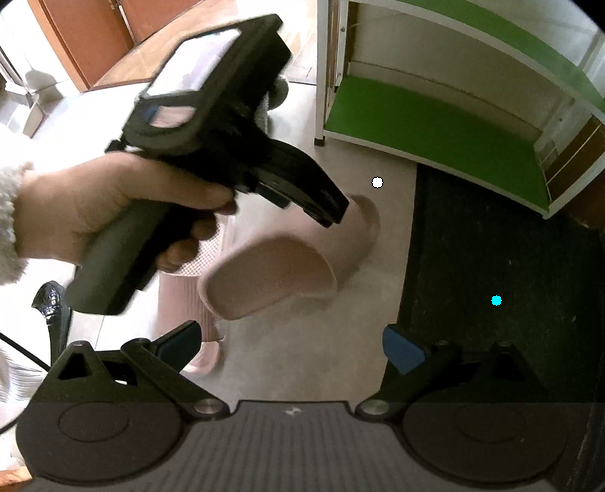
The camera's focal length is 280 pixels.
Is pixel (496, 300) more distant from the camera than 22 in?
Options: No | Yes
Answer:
No
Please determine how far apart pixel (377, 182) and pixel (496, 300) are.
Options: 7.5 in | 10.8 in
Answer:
10.8 in
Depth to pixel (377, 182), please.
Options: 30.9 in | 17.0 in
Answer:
17.0 in
